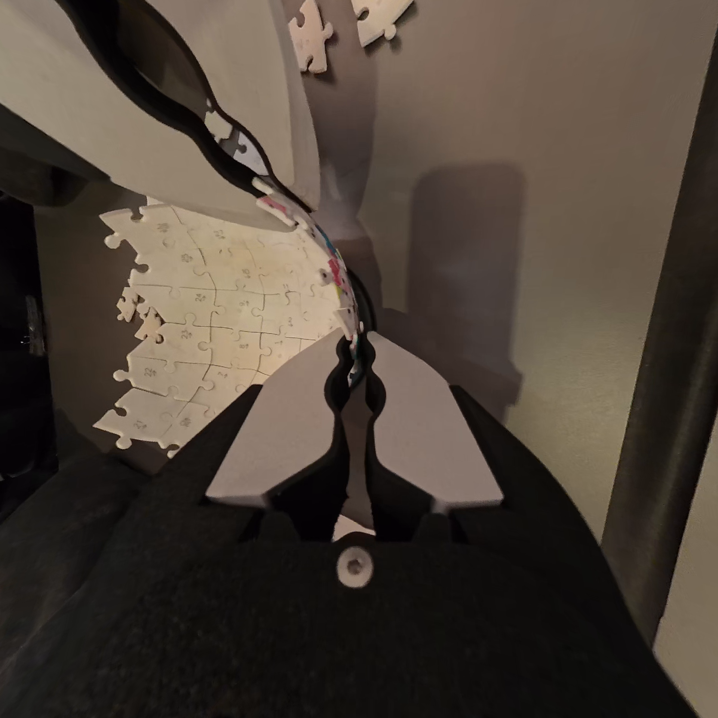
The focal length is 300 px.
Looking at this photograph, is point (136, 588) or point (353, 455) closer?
point (136, 588)

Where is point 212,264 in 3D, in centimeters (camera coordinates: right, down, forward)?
(-7.8, -5.0, 16.1)

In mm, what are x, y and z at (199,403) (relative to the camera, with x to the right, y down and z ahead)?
(-89, 25, 168)

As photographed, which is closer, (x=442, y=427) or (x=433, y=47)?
(x=442, y=427)

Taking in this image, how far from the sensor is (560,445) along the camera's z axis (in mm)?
132

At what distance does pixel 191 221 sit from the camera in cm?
14.3

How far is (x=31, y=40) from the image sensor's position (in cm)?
6.1

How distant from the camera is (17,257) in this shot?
358 millimetres

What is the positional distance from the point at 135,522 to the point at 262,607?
33mm

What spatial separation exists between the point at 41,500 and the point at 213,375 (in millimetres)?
215

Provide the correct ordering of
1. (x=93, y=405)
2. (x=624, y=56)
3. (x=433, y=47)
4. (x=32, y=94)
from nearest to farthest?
(x=32, y=94) < (x=624, y=56) < (x=433, y=47) < (x=93, y=405)

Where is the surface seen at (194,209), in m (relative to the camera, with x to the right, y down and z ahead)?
(-0.053, -0.048, 0.097)

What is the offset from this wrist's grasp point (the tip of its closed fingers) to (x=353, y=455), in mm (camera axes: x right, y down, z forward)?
(-3, 69, 41)

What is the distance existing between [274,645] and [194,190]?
0.355 ft

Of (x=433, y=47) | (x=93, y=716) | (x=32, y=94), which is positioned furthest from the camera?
(x=433, y=47)

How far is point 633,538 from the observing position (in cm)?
12.3

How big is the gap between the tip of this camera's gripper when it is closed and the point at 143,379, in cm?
11.6

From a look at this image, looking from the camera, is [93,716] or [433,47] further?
[433,47]

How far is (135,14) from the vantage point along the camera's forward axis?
0.228 meters

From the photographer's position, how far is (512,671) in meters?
0.040

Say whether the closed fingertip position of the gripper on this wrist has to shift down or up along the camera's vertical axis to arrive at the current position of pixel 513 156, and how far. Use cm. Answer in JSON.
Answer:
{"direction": "up", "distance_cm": 7.6}

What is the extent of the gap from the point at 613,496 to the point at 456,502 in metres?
0.109

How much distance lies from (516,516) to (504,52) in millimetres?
175

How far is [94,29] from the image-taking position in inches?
2.57

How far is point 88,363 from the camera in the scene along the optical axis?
1.107ft

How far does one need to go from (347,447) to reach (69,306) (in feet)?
1.235

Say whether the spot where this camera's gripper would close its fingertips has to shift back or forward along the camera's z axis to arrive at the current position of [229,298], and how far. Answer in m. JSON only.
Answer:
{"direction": "forward", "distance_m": 0.030}
